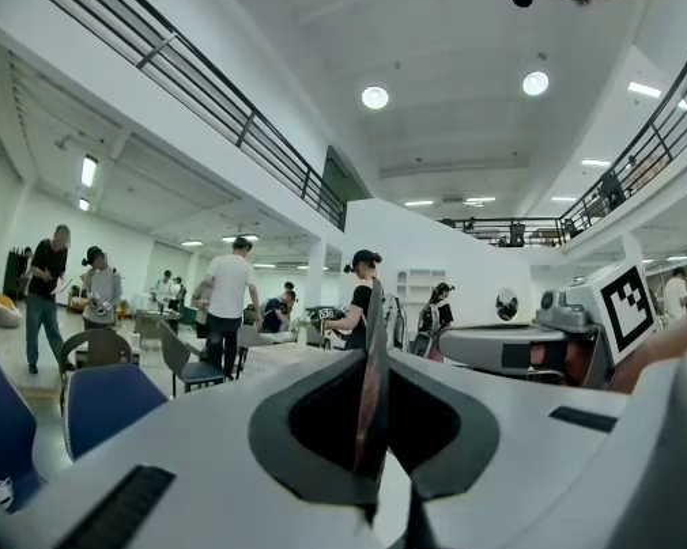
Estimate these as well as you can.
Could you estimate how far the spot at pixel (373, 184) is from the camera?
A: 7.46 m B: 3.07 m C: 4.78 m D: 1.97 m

A

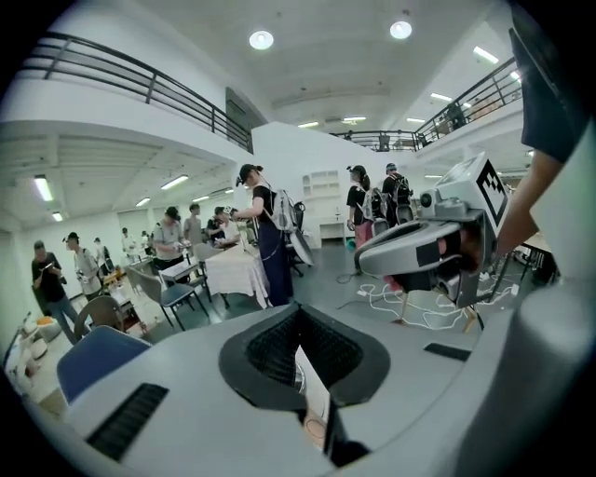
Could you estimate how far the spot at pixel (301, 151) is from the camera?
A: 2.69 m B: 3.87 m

B

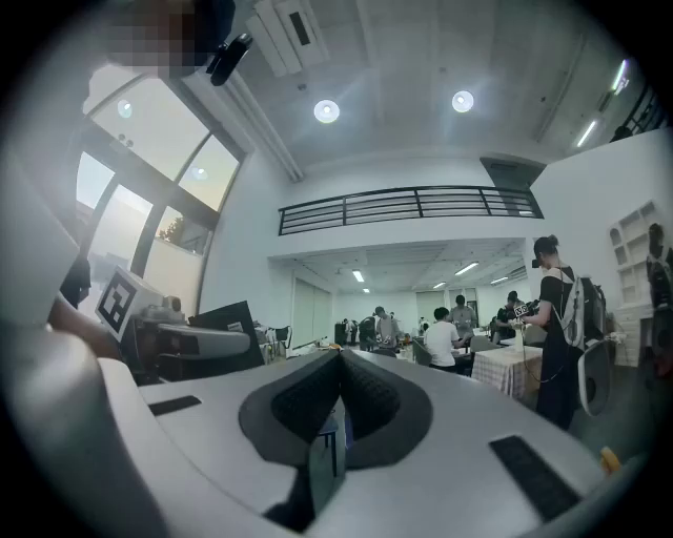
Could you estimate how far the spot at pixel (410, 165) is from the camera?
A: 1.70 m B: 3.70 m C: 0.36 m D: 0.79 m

B

